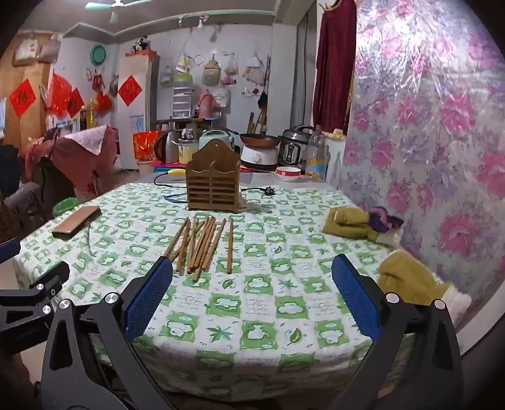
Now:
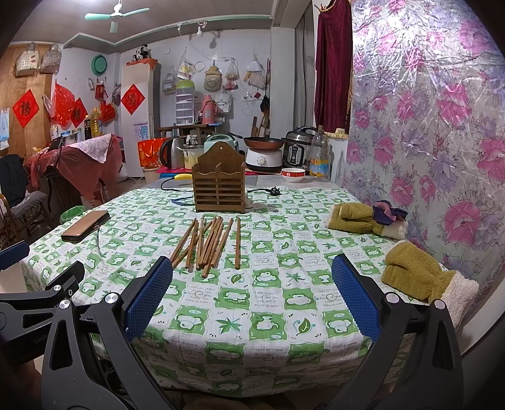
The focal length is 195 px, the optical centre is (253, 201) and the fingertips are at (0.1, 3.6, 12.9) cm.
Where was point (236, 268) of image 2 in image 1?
[227, 273]
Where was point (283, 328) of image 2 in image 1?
[274, 338]
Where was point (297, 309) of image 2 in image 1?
[288, 318]
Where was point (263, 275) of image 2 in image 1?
[255, 281]
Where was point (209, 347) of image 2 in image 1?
[199, 355]
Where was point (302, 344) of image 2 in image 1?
[293, 354]
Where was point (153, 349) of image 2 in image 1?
[145, 354]
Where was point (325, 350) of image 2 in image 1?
[315, 360]
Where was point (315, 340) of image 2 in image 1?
[306, 351]
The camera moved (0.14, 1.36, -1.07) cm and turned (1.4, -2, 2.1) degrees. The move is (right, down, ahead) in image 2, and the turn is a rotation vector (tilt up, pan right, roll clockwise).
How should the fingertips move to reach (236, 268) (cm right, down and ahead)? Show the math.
In image 1: (227, 273)
Lens distortion: too large to triangulate
Depth ≈ 31.2 cm
Right of the camera ≈ -2.8 cm
Down from the camera ≈ 11.2 cm
From the fingertips = (right, down, depth) − fingertips = (-2.8, 11.2, 31.2) − (0.1, 3.6, 12.9) = (-2.9, 7.6, 18.3) cm
Would closing now pinch that exact spot? no
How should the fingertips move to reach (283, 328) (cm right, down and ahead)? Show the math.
In image 1: (274, 338)
Lens distortion: too large to triangulate
Depth ≈ 19.3 cm
Right of the camera ≈ 3.6 cm
Down from the camera ≈ 15.0 cm
From the fingertips = (right, down, depth) − fingertips = (3.6, 15.0, 19.3) − (0.1, 3.6, 12.9) = (3.5, 11.4, 6.4) cm
Would closing now pinch that exact spot? no
